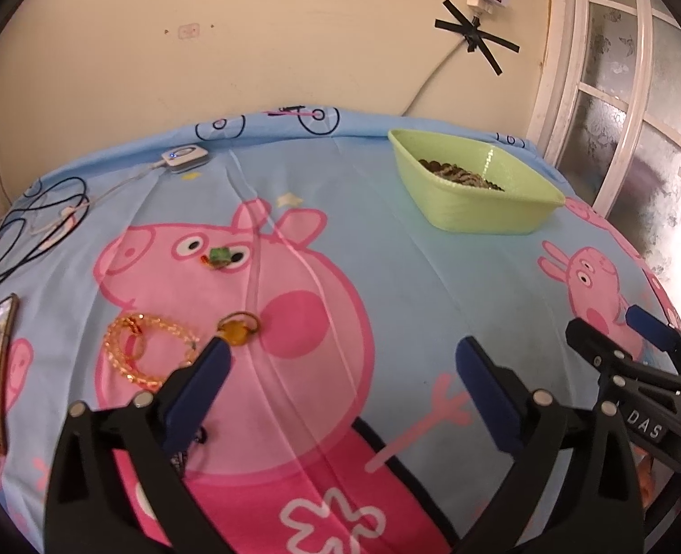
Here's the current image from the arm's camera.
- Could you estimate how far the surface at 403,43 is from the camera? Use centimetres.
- I'd say 33.8 cm.
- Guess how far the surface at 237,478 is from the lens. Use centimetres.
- 9.3 cm from the camera.
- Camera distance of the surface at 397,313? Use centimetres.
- It's roughly 16.7 cm from the lens.
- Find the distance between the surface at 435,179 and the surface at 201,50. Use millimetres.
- They're about 397 mm apart.
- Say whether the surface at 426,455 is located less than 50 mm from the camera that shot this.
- no
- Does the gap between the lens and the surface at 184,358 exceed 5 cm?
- yes
